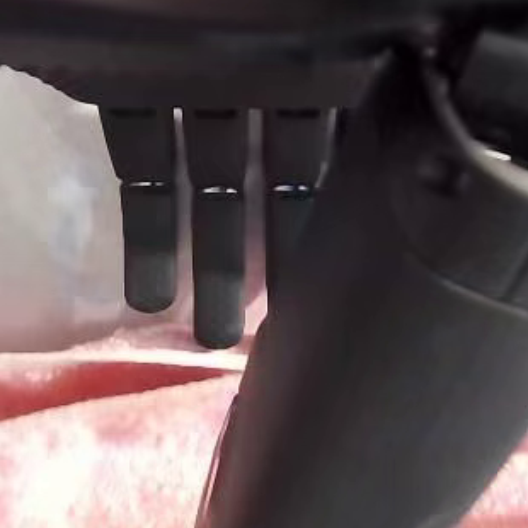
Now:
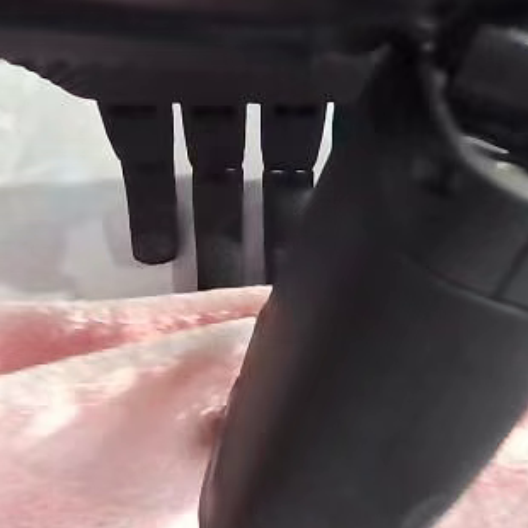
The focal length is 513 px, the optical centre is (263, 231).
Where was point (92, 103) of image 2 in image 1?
moved
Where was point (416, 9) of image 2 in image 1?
on the gripper
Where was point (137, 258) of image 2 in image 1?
moved
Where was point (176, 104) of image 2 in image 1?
on the gripper
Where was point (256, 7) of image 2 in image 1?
on the gripper
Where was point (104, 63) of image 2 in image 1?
on the gripper
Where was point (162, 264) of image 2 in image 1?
moved
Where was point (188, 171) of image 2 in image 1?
moved
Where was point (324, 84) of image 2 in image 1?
on the gripper
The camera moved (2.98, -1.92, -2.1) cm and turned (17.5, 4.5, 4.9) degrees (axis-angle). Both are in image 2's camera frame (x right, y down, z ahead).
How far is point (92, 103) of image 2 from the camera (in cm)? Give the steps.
Match in image 1: it moved, so can't triangulate
Depth ≈ 4.9 cm
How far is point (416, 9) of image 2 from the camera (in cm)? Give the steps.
Match in image 1: it moves with the camera, so can't triangulate
Depth ≈ 5.0 cm
